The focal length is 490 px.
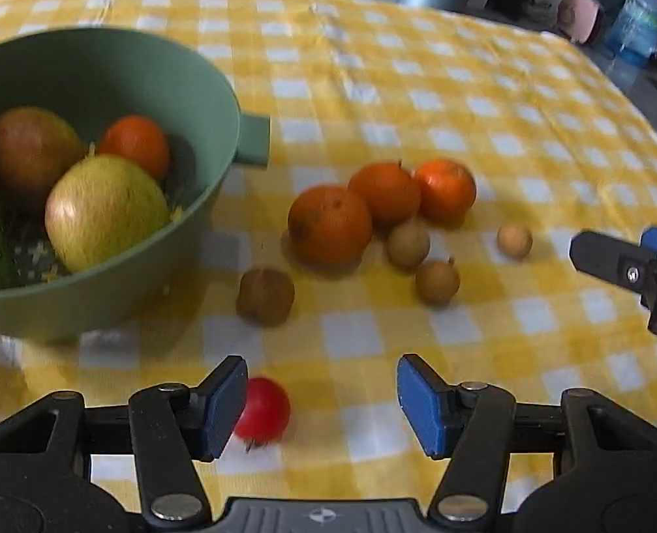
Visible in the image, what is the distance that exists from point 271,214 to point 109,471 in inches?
6.92

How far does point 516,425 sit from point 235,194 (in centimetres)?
23.9

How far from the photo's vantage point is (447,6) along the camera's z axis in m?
1.482

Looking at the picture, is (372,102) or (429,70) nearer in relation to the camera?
(372,102)

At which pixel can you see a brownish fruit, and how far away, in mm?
[32,150], 216 mm

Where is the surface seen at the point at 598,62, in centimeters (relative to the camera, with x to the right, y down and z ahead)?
(124.4, -92.2, 184.4)

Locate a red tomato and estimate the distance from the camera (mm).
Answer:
(264, 408), 199 mm

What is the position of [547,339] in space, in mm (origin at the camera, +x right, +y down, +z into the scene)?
(137, 47, 283)

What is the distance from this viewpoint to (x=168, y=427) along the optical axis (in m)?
0.087

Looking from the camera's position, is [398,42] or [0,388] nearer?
[0,388]

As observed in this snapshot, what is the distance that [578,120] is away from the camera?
1.574 ft

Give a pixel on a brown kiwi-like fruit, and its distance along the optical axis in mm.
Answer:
(265, 296), 237 mm

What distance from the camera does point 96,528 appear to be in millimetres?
51

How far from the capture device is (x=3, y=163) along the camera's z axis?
0.690ft

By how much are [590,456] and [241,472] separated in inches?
6.60

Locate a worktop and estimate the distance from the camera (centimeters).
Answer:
(449, 75), 46.1 centimeters

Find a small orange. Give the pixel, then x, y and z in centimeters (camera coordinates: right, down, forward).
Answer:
(137, 144), at (-10.6, -6.7, 24.9)

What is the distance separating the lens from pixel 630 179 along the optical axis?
1.418ft

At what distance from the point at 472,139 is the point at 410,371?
315 mm

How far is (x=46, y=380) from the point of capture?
0.660ft

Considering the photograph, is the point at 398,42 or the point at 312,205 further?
the point at 398,42

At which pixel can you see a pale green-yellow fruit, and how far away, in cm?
[103,212], 19.6 cm

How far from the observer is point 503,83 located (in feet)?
1.583
